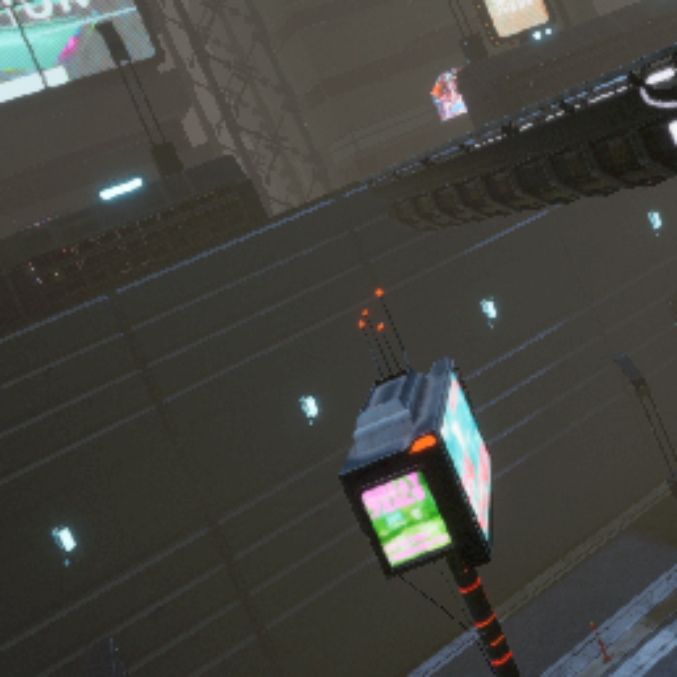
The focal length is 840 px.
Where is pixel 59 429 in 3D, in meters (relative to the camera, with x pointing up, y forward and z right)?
(-1.77, 20.85, -6.01)

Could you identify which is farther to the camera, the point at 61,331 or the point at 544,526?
the point at 544,526

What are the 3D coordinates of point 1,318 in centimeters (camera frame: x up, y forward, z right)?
(68, 2088, -743)

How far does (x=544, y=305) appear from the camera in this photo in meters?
24.5

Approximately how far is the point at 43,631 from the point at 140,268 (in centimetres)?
804

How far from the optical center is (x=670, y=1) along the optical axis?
26.2 m

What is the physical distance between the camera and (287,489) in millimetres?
22371

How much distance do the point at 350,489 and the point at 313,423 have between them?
13.3 metres

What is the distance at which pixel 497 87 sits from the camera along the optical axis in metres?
24.0

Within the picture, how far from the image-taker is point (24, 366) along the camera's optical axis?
20568 millimetres

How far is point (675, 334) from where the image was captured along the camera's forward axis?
25.7 metres

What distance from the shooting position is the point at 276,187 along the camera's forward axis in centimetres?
4584

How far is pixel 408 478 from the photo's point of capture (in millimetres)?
9287

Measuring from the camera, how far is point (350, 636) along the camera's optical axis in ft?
76.2

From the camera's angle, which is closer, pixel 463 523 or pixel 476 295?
pixel 463 523

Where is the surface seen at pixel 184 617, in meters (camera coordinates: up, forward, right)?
(-6.15, 21.85, -3.27)

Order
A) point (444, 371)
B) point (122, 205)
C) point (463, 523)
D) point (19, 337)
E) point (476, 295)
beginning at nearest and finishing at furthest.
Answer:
1. point (463, 523)
2. point (444, 371)
3. point (19, 337)
4. point (122, 205)
5. point (476, 295)

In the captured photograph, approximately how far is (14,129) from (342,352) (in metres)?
15.4

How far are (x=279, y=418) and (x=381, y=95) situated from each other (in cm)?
1674

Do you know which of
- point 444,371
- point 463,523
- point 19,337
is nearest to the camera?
point 463,523

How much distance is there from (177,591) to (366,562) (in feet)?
14.9

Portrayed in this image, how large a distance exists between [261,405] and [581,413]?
9327 mm

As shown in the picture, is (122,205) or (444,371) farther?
(122,205)
